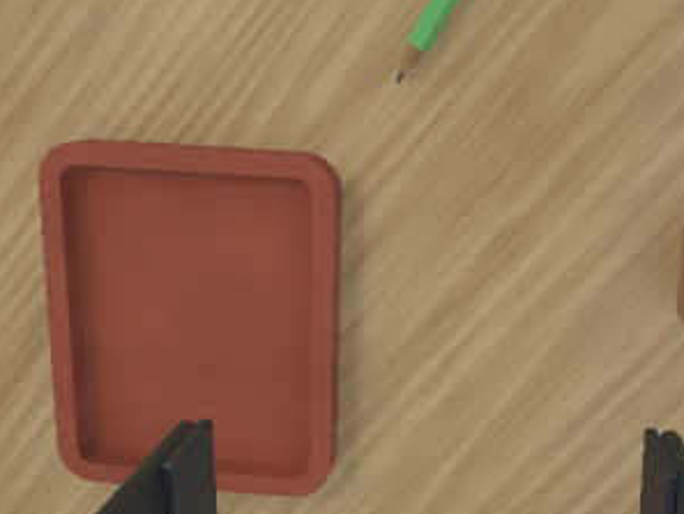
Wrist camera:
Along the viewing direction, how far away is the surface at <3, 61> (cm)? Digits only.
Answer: 27.7
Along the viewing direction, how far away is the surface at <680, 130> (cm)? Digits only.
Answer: 23.7
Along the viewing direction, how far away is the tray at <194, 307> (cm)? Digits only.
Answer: 28.3
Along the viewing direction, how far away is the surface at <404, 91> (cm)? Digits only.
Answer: 25.2
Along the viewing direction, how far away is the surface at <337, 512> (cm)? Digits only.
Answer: 29.6
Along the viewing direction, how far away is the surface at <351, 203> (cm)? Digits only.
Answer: 26.5
